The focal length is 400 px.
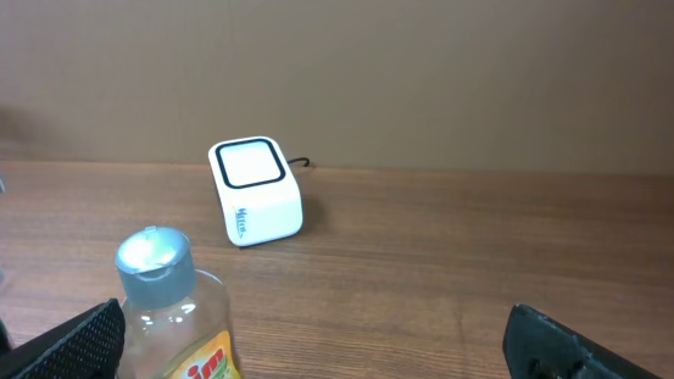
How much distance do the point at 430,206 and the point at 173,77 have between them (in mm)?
431

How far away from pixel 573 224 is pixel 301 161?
382 mm

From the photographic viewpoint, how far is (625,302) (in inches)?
14.58

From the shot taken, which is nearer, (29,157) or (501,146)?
(501,146)

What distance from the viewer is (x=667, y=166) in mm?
587

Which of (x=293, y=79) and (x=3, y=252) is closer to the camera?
(x=3, y=252)

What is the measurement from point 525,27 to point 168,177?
1.829ft

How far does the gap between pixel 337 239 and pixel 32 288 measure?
32.2 centimetres

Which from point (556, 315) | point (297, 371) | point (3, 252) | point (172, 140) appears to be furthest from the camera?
point (172, 140)

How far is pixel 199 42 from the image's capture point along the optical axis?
0.57m

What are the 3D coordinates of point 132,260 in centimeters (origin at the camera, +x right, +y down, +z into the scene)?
(-8.7, 3.0, 16.4)

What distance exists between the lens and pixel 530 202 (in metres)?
0.53

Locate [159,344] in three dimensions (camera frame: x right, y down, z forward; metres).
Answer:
(-0.080, 0.070, 0.174)

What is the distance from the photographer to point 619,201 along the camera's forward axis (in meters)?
0.53

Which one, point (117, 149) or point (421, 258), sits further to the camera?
point (117, 149)

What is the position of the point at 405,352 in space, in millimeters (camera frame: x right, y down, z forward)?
(54, 130, 321)

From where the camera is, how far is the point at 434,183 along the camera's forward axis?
58.6 centimetres

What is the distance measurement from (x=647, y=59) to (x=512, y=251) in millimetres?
326

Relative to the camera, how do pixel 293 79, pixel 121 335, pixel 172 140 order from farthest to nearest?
pixel 172 140
pixel 293 79
pixel 121 335

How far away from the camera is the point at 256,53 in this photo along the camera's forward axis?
22.30 inches

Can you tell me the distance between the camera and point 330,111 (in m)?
0.60

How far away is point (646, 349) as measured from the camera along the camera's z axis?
326mm

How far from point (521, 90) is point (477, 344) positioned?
0.38 m
